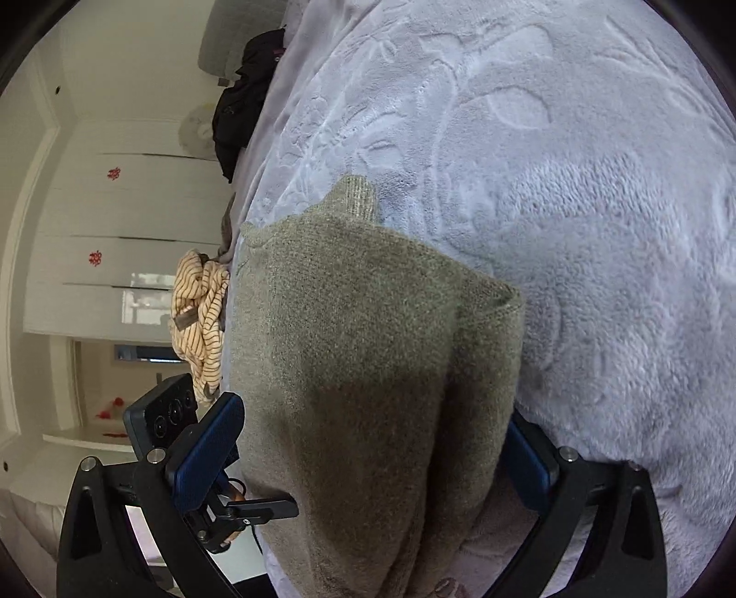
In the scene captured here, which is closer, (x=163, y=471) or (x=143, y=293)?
(x=163, y=471)

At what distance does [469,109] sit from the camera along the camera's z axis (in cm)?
6.2

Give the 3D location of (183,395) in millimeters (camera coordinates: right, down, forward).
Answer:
(-147, 70, 190)

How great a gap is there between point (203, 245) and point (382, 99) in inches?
79.43

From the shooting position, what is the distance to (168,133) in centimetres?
136.0

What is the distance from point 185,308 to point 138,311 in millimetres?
1261

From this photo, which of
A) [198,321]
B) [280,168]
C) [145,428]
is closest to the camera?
[145,428]

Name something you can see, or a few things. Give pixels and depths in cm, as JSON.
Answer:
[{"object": "striped garment", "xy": [199, 317], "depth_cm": 75.2}, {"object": "dark garment", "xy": [244, 96], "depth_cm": 68.9}]

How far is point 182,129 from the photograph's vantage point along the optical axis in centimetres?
138.5

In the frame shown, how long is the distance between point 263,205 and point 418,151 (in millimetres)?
227

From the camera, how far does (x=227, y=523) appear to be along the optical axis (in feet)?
0.374

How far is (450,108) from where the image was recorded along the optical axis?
6.8 centimetres

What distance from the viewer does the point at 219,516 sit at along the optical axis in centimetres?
11.4

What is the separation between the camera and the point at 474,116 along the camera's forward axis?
6.1 centimetres

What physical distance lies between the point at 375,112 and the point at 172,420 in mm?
238

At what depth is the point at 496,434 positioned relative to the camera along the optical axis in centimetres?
6.5

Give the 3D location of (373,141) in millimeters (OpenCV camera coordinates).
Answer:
(5, -71, 102)

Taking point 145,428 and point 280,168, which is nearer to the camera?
point 145,428
